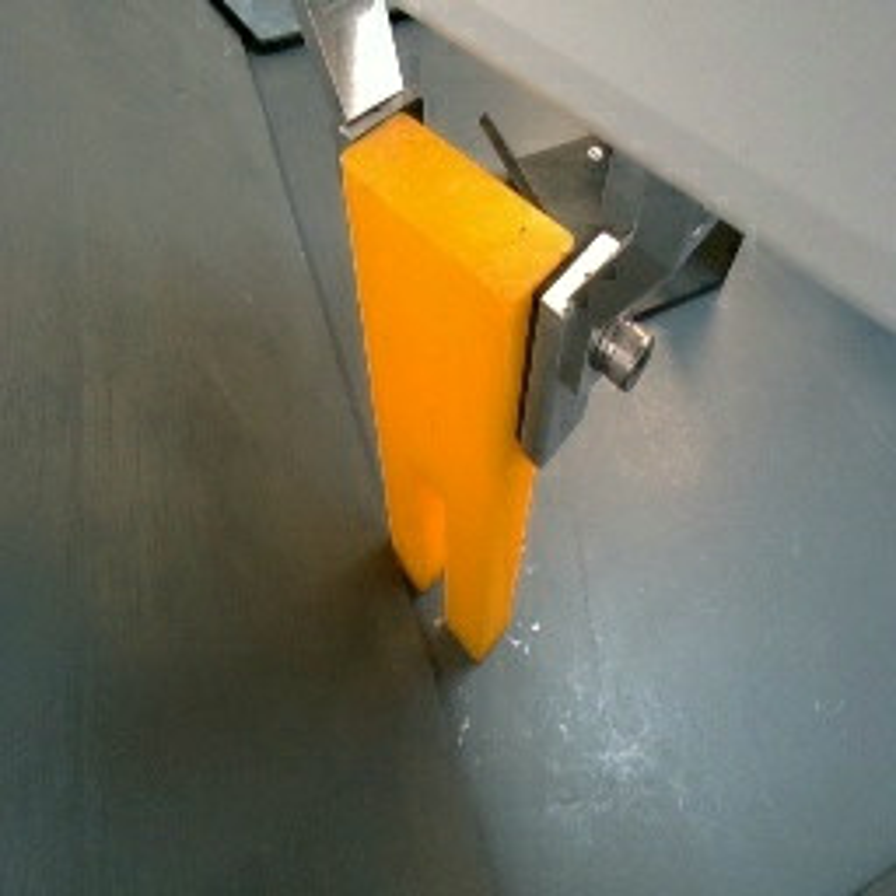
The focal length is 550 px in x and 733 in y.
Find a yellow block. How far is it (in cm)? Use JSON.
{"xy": [449, 264], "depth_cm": 11.2}
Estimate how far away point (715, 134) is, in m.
0.066
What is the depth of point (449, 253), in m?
0.111
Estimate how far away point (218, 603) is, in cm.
16.3
